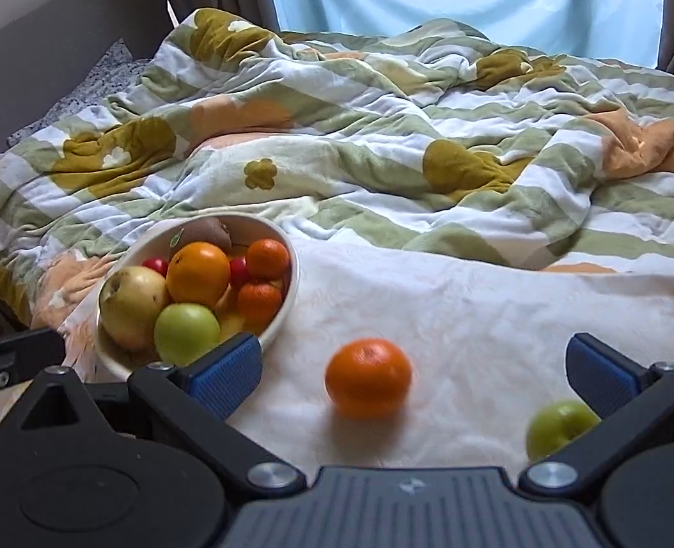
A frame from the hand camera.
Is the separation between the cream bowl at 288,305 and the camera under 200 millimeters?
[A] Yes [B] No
[B] No
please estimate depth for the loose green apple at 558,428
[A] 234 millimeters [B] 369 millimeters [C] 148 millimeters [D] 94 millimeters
[A] 234 millimeters
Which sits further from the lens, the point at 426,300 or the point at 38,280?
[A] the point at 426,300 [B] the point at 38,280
[B] the point at 38,280
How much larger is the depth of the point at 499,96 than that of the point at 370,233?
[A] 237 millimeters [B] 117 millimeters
[A] 237 millimeters
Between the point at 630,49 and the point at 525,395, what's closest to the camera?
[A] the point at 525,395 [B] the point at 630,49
[A] the point at 525,395
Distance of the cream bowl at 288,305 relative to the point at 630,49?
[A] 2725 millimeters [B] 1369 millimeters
[B] 1369 millimeters
